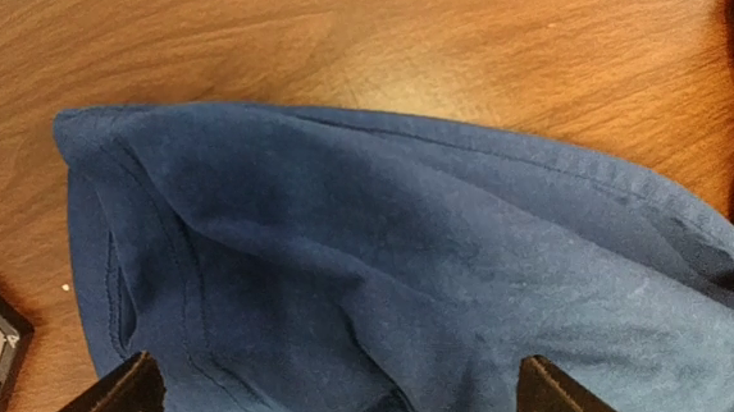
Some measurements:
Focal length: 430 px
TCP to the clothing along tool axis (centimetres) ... 3
